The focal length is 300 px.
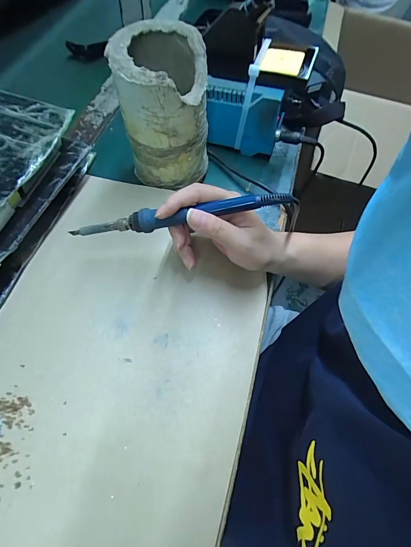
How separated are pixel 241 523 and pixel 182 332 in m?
0.16

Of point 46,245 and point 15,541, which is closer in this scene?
point 15,541

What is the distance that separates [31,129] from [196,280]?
0.25 m

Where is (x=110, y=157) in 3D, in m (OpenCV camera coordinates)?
(-0.136, -0.165, 0.432)

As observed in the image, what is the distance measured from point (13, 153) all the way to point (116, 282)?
17.0cm

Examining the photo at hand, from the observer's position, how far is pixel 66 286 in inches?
13.31

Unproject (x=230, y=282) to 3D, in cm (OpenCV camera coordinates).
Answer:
(2.9, 1.1, 34.9)

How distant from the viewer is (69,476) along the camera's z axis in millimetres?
257

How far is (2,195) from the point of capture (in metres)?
0.29

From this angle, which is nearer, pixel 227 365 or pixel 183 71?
pixel 227 365

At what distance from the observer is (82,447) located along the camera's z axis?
0.875ft

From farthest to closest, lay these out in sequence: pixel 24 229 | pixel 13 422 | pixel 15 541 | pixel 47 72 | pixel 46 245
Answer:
pixel 47 72
pixel 46 245
pixel 24 229
pixel 13 422
pixel 15 541

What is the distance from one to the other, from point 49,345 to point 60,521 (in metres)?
0.15

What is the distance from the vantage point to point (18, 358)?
30.0cm

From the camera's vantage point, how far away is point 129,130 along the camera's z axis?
34.0 centimetres

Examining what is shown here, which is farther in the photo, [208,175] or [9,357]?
[208,175]

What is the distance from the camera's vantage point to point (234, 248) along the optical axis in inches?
11.08

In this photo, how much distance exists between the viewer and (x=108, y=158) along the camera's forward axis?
0.43 metres

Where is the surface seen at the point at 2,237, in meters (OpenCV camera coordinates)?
(-0.205, -0.037, 0.306)

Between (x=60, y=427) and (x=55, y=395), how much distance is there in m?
0.03

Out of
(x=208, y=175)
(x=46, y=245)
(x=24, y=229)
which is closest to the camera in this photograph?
(x=24, y=229)

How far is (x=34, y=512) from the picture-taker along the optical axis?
0.25m

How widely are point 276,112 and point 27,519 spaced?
1.611 ft
